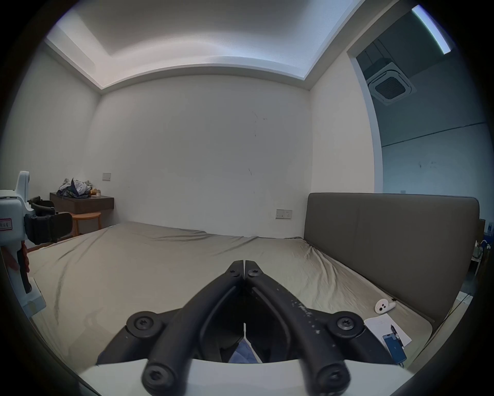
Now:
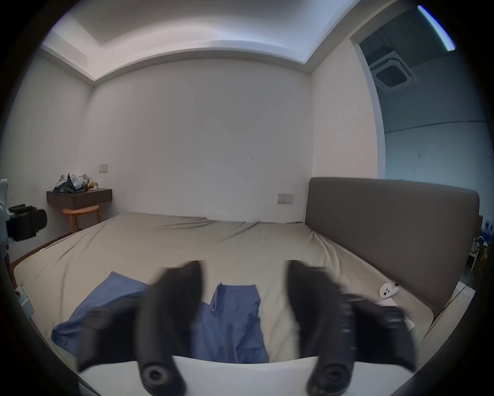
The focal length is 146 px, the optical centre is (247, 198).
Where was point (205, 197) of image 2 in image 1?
[204, 211]
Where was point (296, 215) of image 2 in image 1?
[295, 230]
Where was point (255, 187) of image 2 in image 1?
[253, 203]
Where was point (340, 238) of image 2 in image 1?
[337, 253]
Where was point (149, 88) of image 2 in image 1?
[154, 101]
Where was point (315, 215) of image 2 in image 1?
[313, 230]
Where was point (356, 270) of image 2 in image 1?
[352, 285]
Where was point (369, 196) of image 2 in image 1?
[365, 211]
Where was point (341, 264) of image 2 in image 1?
[337, 280]
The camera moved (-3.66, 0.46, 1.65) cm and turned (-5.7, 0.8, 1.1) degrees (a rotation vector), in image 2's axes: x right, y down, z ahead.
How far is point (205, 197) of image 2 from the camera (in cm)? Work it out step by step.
Same point in image 1: (204, 211)
Lens distortion: small
Corrected for the turn = (204, 211) rotated by (5.7, -0.8, -1.1) degrees = (202, 197)
Parallax in x = 202 - 205 = -3 px, too small to triangulate
Depth ~ 139.5 cm
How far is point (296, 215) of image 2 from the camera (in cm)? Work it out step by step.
Same point in image 1: (295, 230)
Lens distortion: small
Corrected for the turn = (295, 230) rotated by (5.7, -0.8, -1.1) degrees = (292, 214)
Parallax in x = 292 - 296 = -4 px, too small to triangulate
Depth ~ 153.2 cm
